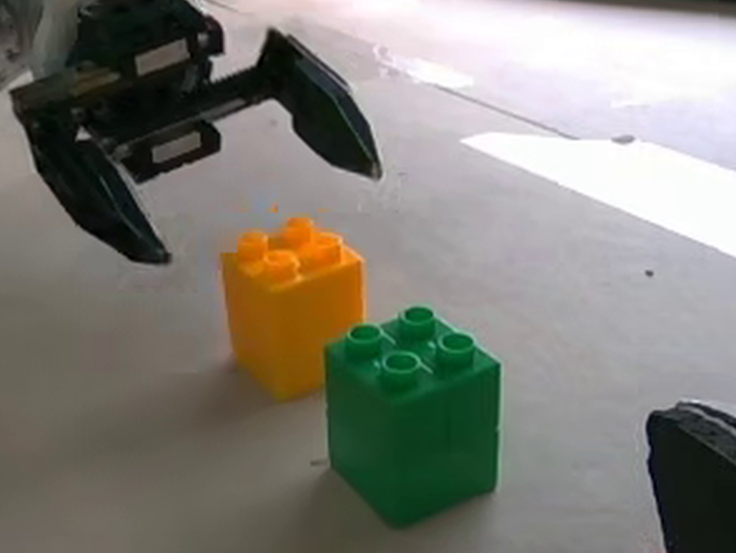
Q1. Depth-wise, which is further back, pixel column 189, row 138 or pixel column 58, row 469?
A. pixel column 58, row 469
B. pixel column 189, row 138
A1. B

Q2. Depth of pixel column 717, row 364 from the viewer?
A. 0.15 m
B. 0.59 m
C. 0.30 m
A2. C

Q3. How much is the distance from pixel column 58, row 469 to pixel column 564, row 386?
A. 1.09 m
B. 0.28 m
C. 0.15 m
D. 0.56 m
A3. C

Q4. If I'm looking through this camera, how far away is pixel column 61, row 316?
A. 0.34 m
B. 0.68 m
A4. A

